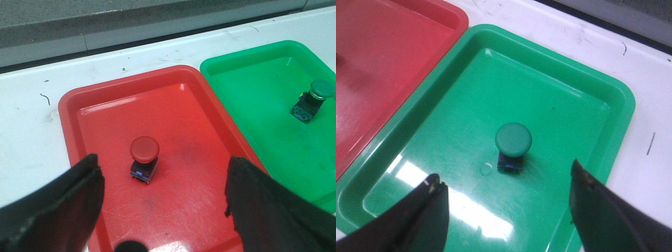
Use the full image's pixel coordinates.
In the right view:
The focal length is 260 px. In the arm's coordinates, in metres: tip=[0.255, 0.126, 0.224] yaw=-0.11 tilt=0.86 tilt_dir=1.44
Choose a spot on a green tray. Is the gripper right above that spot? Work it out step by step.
Green tray: pixel (556, 94)
Going straight down, the gripper lands at: (504, 234)
Offset right in the image ≈ 0.079 m
Offset up in the image ≈ 0.186 m
Image right, in the arm's axes = (cos(yaw), sin(yaw)) = (cos(-0.11), sin(-0.11)) = (0.994, -0.110)
Image up, in the arm's axes = (-sin(yaw), cos(yaw)) = (0.110, 0.994)
Move = offset right × image right + offset up × image up = 0.079 × (0.994, -0.110) + 0.186 × (0.110, 0.994) = (0.099, 0.176) m
New position = tip + move = (0.255, 0.126) + (0.099, 0.176) = (0.354, 0.302) m
Distance to move = √(0.099² + 0.176²) = 0.202 m
Lined up (within 0.02 m)? 0.202 ≥ 0.02, so no
